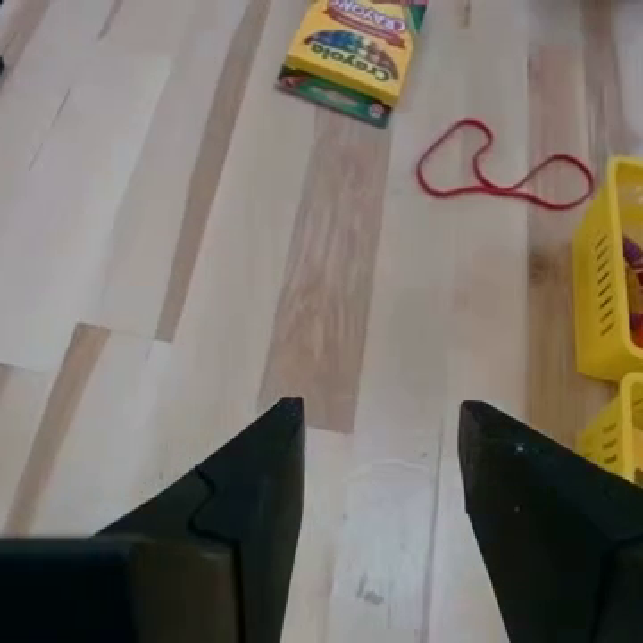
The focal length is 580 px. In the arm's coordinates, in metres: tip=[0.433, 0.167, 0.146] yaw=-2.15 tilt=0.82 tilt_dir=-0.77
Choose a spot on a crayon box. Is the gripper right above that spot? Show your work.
Crayon box: pixel (354, 41)
Spot straight below the gripper: (282, 520)
Error right in the picture ~ 0.032 m
Error up in the picture ~ 0.279 m
Picture right, in the arm's axes = (cos(yaw), sin(yaw)) = (cos(-2.15), sin(-2.15)) = (-0.547, -0.837)
Picture up, in the arm's axes = (-sin(yaw), cos(yaw)) = (0.837, -0.547)
Move = error right * picture right + error up * picture up = 0.032 * (-0.547, -0.837) + 0.279 * (0.837, -0.547) = (0.216, -0.179) m
Goal = tip + move = (0.433, 0.167) + (0.216, -0.179) = (0.649, -0.012) m
Distance to move = sqrt(0.216**2 + (-0.179)**2) = 0.281 m
Lined up (within 0.02 m)? 0.281 >= 0.02, so no
